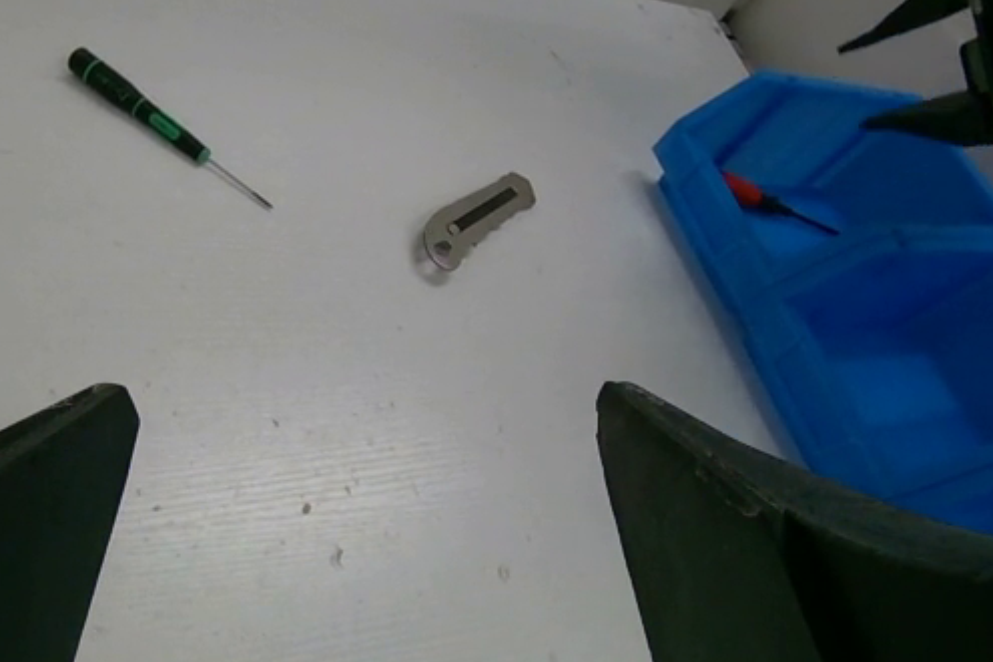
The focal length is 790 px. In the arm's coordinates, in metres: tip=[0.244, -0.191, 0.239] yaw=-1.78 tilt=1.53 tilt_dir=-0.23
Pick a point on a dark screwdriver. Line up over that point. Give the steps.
Dark screwdriver: pixel (93, 71)
Going straight down, the gripper lands at: (171, 660)
Error right in the image ≈ -0.096 m
Error up in the image ≈ 0.309 m
Image right, in the arm's axes = (cos(yaw), sin(yaw)) = (cos(-1.78), sin(-1.78)) = (-0.208, -0.978)
Image up, in the arm's axes = (-sin(yaw), cos(yaw)) = (0.978, -0.208)
Move = error right · image right + error up · image up = -0.096 · (-0.208, -0.978) + 0.309 · (0.978, -0.208) = (0.322, 0.030) m
New position = tip + move = (0.244, -0.191) + (0.322, 0.030) = (0.566, -0.161) m
Distance to move = √(0.322² + 0.030²) = 0.323 m
Lined up before moving (within 0.02 m)? 0.323 ≥ 0.02, so no
